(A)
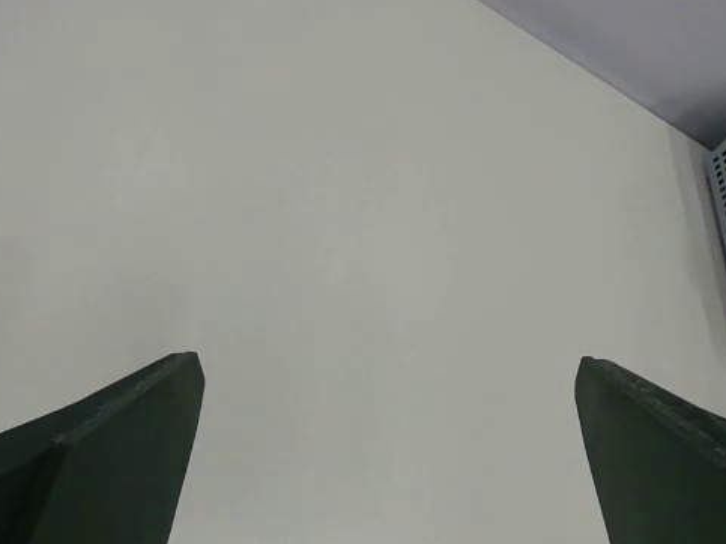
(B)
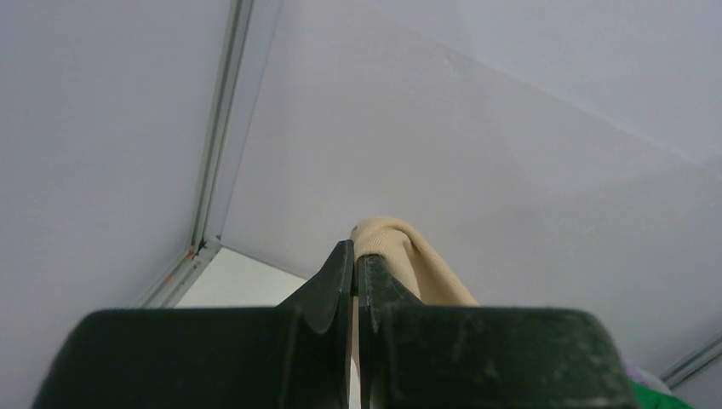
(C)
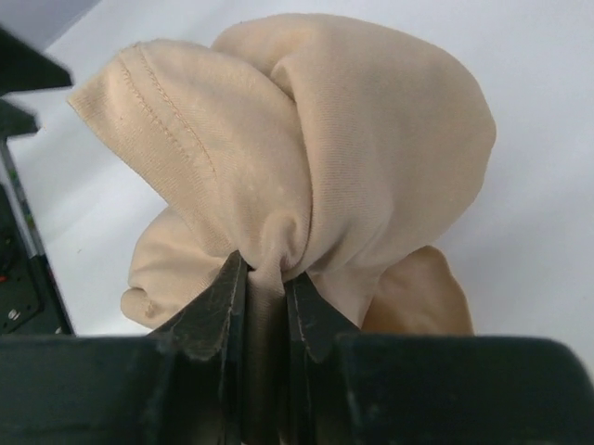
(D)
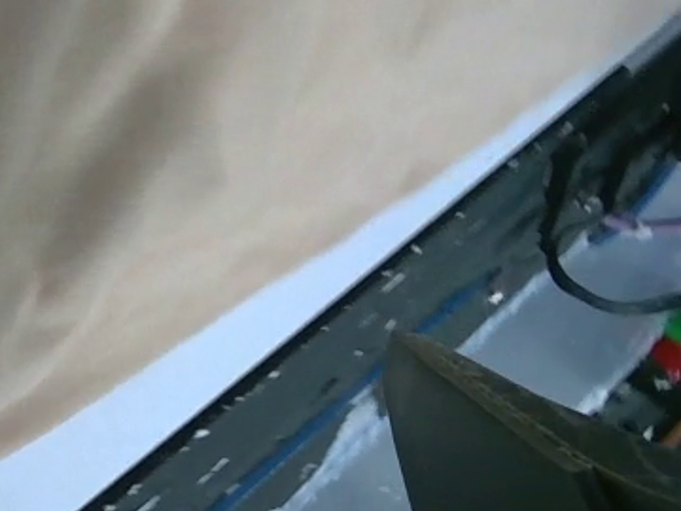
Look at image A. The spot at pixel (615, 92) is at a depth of 72.1 cm.
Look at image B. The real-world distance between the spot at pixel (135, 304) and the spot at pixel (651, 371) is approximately 118.6 cm.
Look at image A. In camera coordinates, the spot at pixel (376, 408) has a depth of 41.0 cm.
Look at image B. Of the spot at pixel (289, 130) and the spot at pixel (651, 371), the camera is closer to the spot at pixel (289, 130).
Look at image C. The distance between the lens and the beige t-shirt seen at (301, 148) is 12.1 cm.
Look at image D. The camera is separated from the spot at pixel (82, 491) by 22.2 cm.
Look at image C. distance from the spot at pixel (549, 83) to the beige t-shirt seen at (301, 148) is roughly 34.5 cm
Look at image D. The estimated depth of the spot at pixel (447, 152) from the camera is 26.6 cm.
